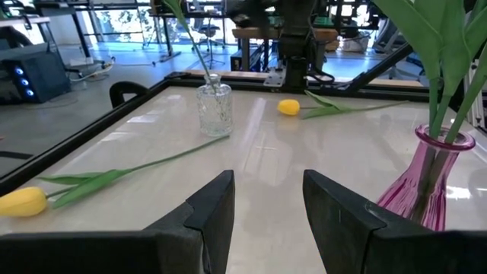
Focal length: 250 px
Camera distance of the pink vase at (434, 180)?
[A] 12.0 cm
[B] 5.2 cm
[C] 7.9 cm
[D] 18.1 cm
-> D
Exercise: find the lateral displacement from the fingertips to the pink vase at (434, 180).
[A] 12.9 cm right
[B] 12.9 cm left
-> A
